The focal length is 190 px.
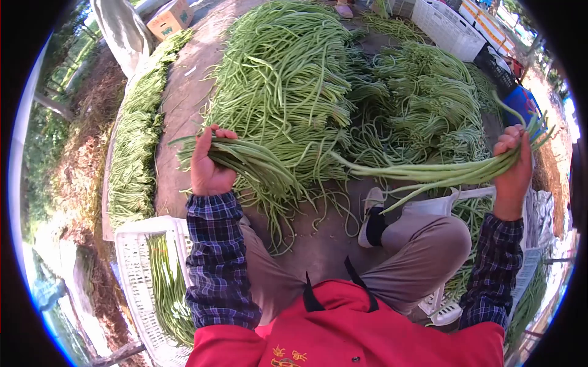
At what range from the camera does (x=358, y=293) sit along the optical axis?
354 millimetres

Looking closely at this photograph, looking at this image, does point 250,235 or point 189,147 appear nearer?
point 189,147

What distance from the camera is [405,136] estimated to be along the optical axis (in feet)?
2.505

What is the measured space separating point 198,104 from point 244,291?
108.9 cm

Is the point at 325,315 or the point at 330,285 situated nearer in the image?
the point at 325,315

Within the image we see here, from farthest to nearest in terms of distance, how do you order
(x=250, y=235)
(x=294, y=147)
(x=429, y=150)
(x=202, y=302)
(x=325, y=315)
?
(x=429, y=150) → (x=294, y=147) → (x=250, y=235) → (x=325, y=315) → (x=202, y=302)

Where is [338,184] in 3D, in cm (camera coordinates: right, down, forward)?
(17.1, -0.4, 75.4)

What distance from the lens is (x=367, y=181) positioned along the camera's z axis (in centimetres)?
75.9

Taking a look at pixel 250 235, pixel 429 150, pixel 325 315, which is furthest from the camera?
pixel 429 150

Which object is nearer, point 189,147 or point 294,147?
point 189,147

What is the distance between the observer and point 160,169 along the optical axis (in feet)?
2.950

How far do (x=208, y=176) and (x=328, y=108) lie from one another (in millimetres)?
489

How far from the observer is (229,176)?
286mm

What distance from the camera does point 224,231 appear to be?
10.39 inches

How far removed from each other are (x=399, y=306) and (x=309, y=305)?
22.2 centimetres

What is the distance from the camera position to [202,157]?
0.854ft

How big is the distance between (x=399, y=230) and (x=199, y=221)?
0.485 meters

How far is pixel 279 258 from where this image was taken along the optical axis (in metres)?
0.738

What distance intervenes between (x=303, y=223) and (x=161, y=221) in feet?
1.921

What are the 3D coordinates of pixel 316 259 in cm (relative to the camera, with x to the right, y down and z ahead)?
(7.9, 29.7, 71.5)

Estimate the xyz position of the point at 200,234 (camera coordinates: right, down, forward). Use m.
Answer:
(-0.142, 0.074, 0.248)

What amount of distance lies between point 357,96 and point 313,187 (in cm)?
47.6

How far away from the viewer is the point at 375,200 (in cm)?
67.1
